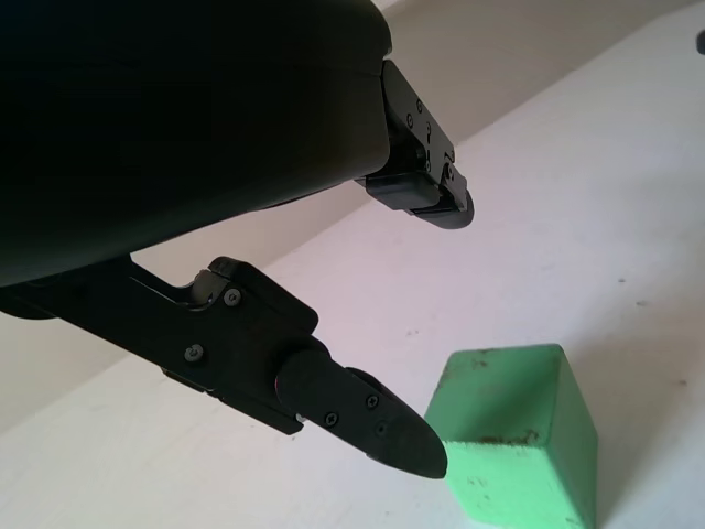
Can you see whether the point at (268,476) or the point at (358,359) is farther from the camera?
point at (358,359)
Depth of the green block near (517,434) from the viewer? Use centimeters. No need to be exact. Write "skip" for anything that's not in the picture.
14
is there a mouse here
no
